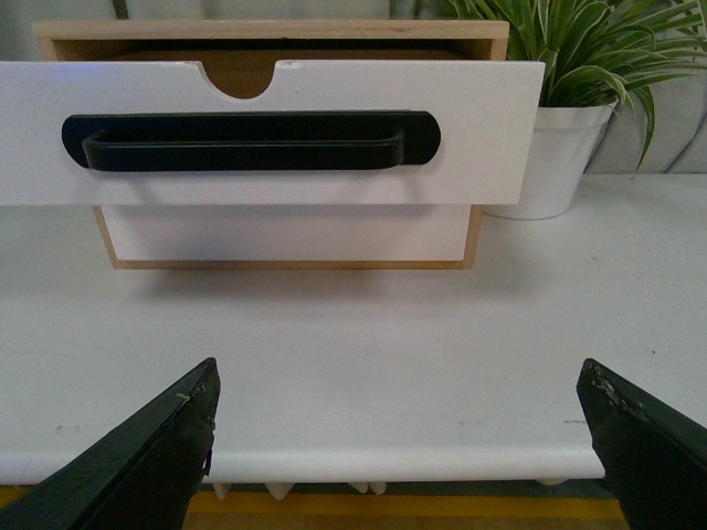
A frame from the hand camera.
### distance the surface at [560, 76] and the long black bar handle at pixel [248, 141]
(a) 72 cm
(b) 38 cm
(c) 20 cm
b

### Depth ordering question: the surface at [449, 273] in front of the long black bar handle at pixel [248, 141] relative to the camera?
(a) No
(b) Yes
a

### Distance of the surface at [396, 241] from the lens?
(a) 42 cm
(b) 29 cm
a

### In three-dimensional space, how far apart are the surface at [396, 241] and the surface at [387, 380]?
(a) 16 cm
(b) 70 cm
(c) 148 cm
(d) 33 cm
a

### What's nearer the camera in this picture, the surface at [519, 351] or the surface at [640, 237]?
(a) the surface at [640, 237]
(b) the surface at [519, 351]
b

